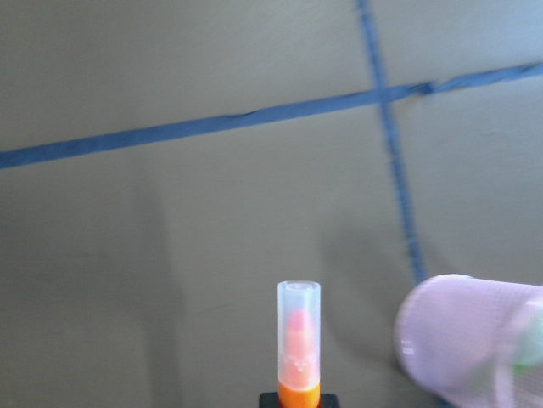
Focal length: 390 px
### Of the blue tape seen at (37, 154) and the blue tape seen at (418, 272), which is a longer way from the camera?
Comparing the blue tape seen at (418, 272) and the blue tape seen at (37, 154), the more distant object is the blue tape seen at (418, 272).

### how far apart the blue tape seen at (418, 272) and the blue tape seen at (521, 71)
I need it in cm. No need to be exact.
The segment joining the blue tape seen at (418, 272) and the blue tape seen at (521, 71) has a length of 18 cm.

